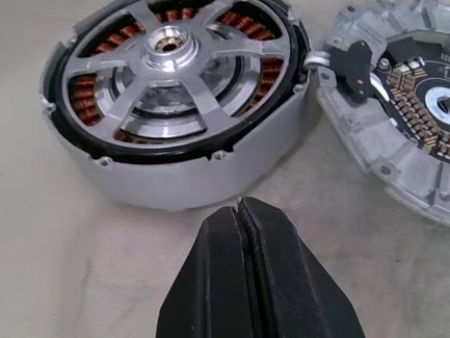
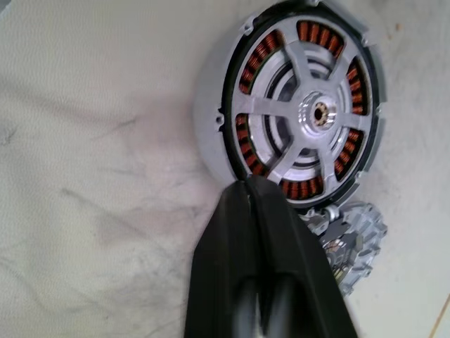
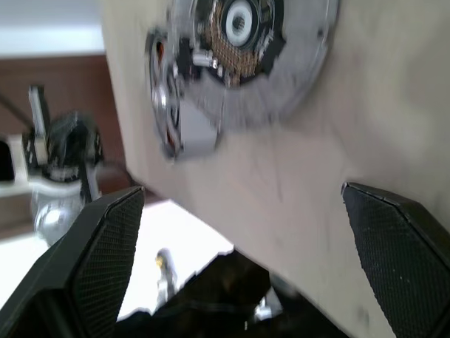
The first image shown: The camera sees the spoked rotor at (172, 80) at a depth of 5.6 inches.
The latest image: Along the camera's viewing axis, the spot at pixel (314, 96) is 4.1 inches out.
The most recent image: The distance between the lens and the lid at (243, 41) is 4.8 inches.
